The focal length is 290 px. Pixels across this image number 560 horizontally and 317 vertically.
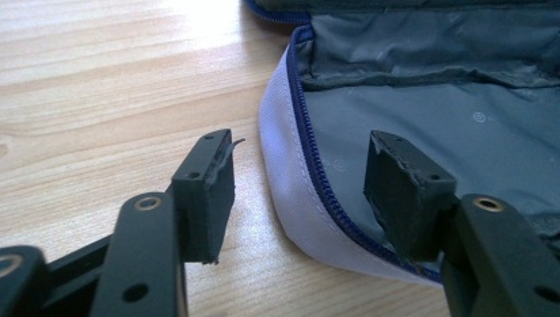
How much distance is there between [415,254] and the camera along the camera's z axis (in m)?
0.078

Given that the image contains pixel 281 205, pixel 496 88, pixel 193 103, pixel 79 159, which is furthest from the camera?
pixel 496 88

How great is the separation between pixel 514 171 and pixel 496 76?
6.4 centimetres

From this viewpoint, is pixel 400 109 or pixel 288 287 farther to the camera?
pixel 400 109

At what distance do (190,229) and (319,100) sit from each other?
4.26 inches

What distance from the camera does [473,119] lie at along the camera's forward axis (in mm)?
168

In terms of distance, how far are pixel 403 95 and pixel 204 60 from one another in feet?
0.388

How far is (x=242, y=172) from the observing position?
0.470 feet

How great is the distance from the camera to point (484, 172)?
0.495 ft

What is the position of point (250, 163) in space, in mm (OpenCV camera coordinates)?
(-15, 2, 146)

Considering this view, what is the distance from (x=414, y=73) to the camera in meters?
0.173

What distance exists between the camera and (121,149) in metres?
0.140

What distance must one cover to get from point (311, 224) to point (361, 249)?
1.7 cm

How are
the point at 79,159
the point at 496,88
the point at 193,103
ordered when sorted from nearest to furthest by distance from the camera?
the point at 79,159 → the point at 193,103 → the point at 496,88

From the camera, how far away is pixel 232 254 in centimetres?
12.6

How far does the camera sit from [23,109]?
0.143 metres

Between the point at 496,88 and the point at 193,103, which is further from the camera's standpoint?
the point at 496,88

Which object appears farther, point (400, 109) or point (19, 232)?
point (400, 109)

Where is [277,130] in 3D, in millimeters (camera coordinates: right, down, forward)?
(-1, -11, 112)

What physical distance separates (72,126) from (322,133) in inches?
4.85

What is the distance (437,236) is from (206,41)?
0.531ft

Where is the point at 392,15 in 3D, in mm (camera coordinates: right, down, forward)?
(63, -80, 162)

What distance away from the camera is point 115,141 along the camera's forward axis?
14.2cm
